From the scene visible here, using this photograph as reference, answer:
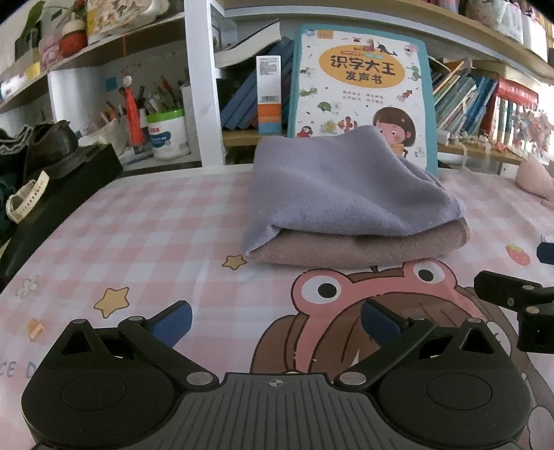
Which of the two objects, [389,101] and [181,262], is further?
[389,101]

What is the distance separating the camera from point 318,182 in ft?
0.685

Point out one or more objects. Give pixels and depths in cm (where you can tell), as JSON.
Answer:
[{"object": "pink checked tablecloth", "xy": [155, 221], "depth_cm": 28.4}, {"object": "white watch strap", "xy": [25, 197]}, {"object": "black shoe", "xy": [53, 144]}, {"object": "dusty-pink cloth", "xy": [364, 247], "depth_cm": 19.6}, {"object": "lavender cloth", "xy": [333, 186], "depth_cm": 20.7}]

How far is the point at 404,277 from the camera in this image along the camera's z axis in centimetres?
18.9

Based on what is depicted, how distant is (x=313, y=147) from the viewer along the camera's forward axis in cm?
28.4

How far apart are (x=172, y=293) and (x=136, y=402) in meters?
0.151

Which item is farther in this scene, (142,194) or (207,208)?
(142,194)

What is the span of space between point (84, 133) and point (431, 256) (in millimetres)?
765

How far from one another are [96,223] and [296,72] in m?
0.383

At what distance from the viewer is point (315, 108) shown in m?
0.379

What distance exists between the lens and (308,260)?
7.73 inches

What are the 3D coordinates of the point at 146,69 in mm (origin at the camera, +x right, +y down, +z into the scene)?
(-374, -455, 585)

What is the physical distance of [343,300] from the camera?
175 mm

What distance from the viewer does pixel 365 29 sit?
1.177ft

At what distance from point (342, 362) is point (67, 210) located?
42.4 cm

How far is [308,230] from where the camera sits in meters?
0.186

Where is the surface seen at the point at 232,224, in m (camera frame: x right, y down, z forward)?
(-0.046, 0.000, 0.268)

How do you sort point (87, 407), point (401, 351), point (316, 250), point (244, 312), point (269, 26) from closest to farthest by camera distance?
1. point (87, 407)
2. point (401, 351)
3. point (244, 312)
4. point (316, 250)
5. point (269, 26)
